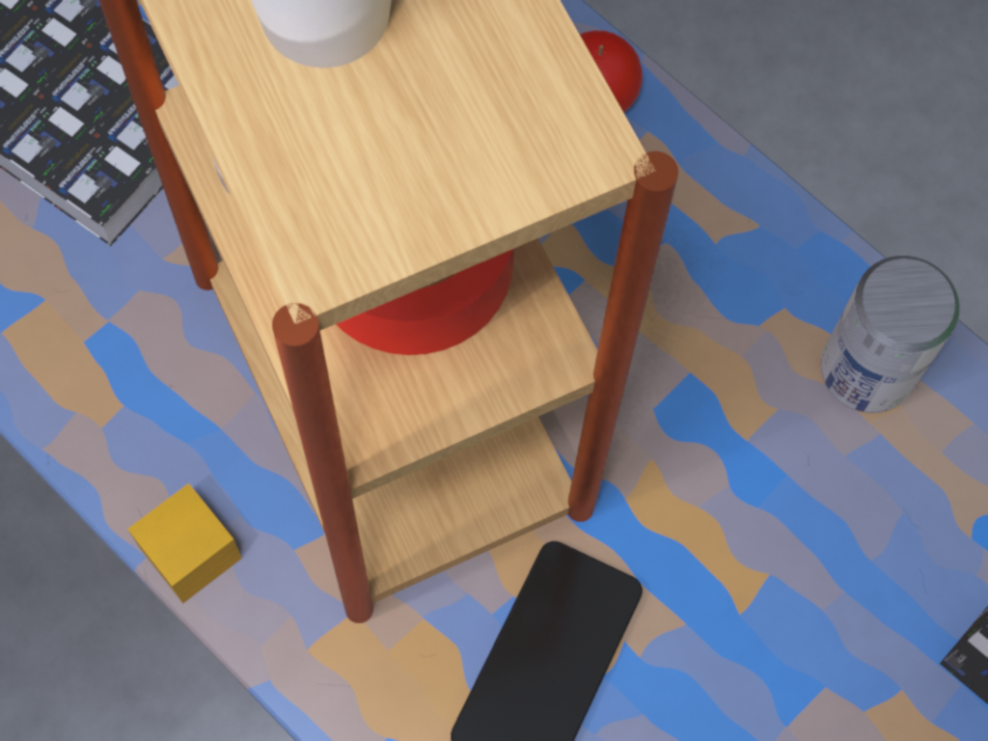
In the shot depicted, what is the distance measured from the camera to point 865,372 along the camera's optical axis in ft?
3.823

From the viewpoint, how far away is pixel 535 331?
38.16 inches

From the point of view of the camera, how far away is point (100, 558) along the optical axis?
2.112 metres

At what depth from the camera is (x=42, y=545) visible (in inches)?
83.31

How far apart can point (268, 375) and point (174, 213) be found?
0.135 meters

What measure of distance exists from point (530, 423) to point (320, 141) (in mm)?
489

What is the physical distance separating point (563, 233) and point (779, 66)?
3.873 feet

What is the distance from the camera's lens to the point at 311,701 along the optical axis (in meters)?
1.151

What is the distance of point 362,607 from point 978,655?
38.4cm

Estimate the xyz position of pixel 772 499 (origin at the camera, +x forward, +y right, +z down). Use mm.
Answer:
(1204, 187, 87)

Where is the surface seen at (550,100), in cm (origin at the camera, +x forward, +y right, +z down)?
(74.9, 2.4, -11.3)

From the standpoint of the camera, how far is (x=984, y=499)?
3.961 ft

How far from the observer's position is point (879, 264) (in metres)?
1.134

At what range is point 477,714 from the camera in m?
1.142

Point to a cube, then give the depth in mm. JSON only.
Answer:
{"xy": [185, 543], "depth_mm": 1137}

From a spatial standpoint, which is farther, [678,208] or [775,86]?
[775,86]

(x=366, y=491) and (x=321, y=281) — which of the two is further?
(x=366, y=491)

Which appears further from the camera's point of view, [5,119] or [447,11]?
[5,119]
